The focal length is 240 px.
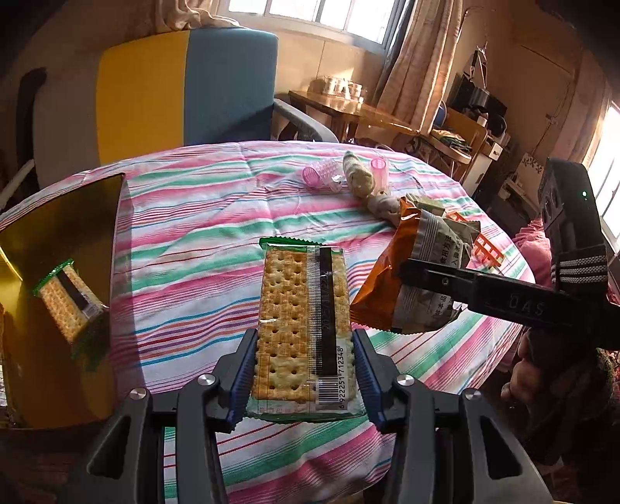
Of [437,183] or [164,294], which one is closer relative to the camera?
[164,294]

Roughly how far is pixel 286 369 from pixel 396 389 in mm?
50

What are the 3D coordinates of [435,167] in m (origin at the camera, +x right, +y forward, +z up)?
(1.076, 1.616, 0.852)

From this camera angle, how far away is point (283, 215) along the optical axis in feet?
0.971

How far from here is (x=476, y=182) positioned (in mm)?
1659

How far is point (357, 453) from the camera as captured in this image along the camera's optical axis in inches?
5.19

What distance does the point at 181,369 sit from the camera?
5.92 inches

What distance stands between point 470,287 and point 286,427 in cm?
14.6

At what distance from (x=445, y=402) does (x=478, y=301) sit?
0.190 feet

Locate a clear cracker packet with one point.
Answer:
(302,322)

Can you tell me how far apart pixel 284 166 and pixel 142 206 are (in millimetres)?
240

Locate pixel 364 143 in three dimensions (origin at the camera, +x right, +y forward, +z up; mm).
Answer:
(300, 1061, 650)

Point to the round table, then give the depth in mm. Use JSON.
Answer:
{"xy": [202, 202], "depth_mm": 285}

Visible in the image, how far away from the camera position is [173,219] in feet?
0.833

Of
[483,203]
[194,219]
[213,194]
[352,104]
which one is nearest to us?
[194,219]

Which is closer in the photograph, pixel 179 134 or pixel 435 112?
pixel 179 134

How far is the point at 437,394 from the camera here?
0.231ft

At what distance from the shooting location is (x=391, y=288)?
0.542ft

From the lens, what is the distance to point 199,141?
78.4cm
